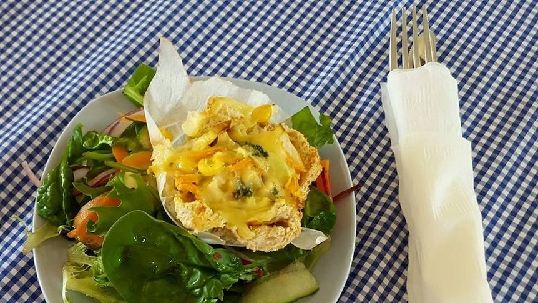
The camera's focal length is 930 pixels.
Prompt: Camera-wise, the golden brown crust seen at (281, 207) or the metal fork seen at (415, 49), which is closer? Use a full sentence.
Response: Between the metal fork seen at (415, 49) and the golden brown crust seen at (281, 207), the nearer to the camera turns out to be the golden brown crust.

Prompt: Camera-wise, point (281, 77) or the melted cheese topping seen at (236, 165), which is closer? Use a full sentence.
Response: Between the melted cheese topping seen at (236, 165) and point (281, 77), the nearer to the camera turns out to be the melted cheese topping seen at (236, 165).

Prompt: Camera-wise, point (56, 20) or the red onion slice seen at (121, 124), which is closer? Use a full sentence.
Response: Between the red onion slice seen at (121, 124) and point (56, 20), the nearer to the camera turns out to be the red onion slice seen at (121, 124).

Prompt: Estimate the camera's range to the carrot strip seen at (92, 217). Use a full sentence.
Response: From the viewpoint of this photo, the carrot strip seen at (92, 217) is 51.7 centimetres away.

Prompt: What's the spatial distance between the carrot strip seen at (92, 217) and the green spinach leaf seen at (60, 187)? Use a full sentence.
Response: Measured in 3D, the distance from the carrot strip seen at (92, 217) to the green spinach leaf seen at (60, 187) is 3.4 centimetres.

Prompt: Report the point-to-point distance between the red onion slice seen at (121, 124) and point (456, 223). Use a full sentence.
Response: The segment joining the red onion slice seen at (121, 124) and point (456, 223) has a length of 20.8 centimetres.

Prompt: distance camera the green spinach leaf seen at (60, 187)
Use a full sentence.
Response: Looking through the camera, the green spinach leaf seen at (60, 187) is about 53.7 centimetres away.

